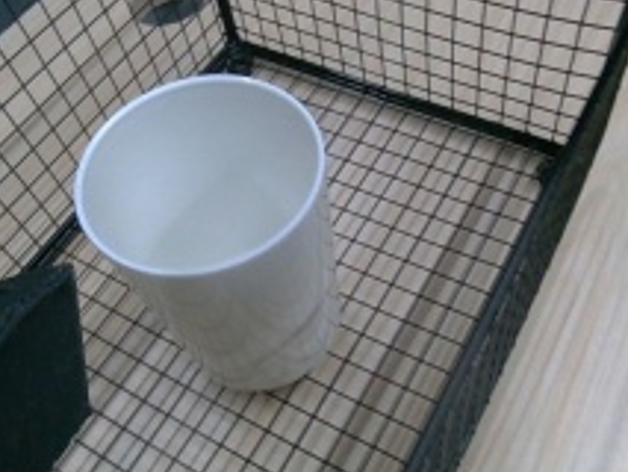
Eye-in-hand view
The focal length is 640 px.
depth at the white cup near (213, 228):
26.4 cm
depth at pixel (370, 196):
30.6 cm
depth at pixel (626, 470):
22.8 cm
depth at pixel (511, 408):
24.5 cm
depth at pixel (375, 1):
35.4 cm
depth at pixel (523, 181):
30.0 cm
